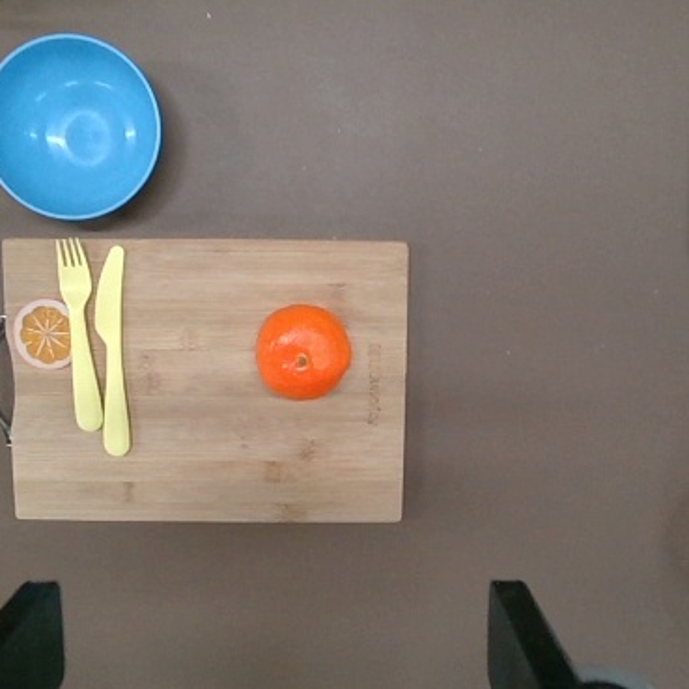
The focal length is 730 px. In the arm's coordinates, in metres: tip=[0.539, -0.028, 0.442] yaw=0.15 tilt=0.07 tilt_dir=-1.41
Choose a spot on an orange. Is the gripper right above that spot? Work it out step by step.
Orange: at (303, 344)
Going straight down, the gripper lands at: (309, 326)
Offset right in the picture ≈ -0.005 m
Offset up in the picture ≈ -0.012 m
Picture right, in the arm's axes = (cos(yaw), sin(yaw)) = (cos(0.15), sin(0.15)) = (0.989, 0.149)
Picture up, in the arm's axes = (-sin(yaw), cos(yaw)) = (-0.149, 0.989)
Move = offset right × picture right + offset up × picture up = -0.005 × (0.989, 0.149) + (-0.012) × (-0.149, 0.989) = (-0.003, -0.013) m
Target = tip + move = (0.539, -0.028) + (-0.003, -0.013) = (0.536, -0.041) m
Length of the move = √((-0.003)² + (-0.013)²) = 0.013 m
Lined up (within 0.02 m)? 0.013 < 0.02, so yes
